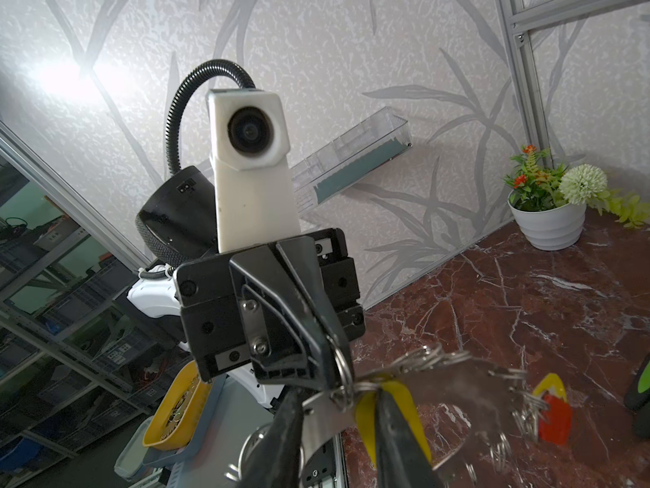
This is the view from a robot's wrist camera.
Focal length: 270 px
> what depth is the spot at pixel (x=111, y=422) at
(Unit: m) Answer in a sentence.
The camera sees the spot at pixel (x=111, y=422) at a depth of 2.604 m.
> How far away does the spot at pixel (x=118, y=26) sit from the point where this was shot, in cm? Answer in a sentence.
The spot at pixel (x=118, y=26) appears at a camera distance of 54.7 cm.
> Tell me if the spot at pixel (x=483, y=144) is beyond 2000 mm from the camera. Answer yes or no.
No.
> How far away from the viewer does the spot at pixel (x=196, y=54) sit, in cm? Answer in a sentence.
From the lens, the spot at pixel (x=196, y=54) is about 57.5 cm away.
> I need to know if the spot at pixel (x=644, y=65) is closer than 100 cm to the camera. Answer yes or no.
Yes.
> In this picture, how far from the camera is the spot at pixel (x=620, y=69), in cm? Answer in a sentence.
The spot at pixel (x=620, y=69) appears at a camera distance of 45.0 cm.
